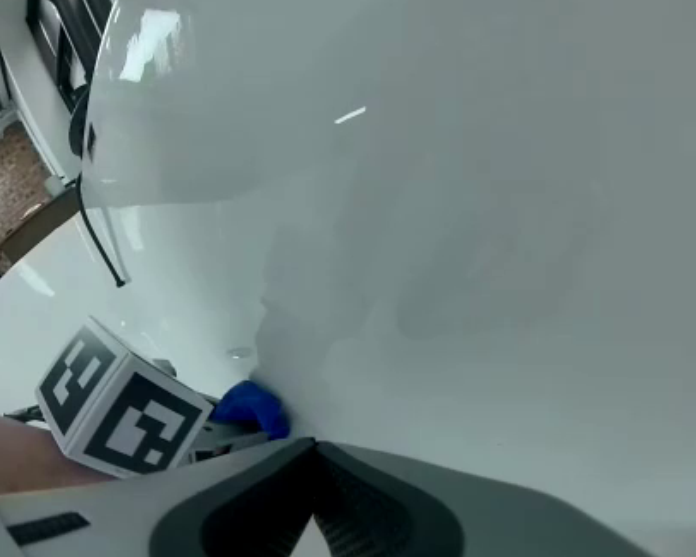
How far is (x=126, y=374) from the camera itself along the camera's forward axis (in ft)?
0.31

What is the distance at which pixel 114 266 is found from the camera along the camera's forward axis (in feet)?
1.53

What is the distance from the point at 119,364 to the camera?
0.09 m

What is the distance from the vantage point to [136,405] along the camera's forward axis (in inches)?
3.76

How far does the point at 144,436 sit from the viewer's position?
96 mm

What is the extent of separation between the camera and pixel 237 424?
0.20 m

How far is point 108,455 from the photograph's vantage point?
0.08 m
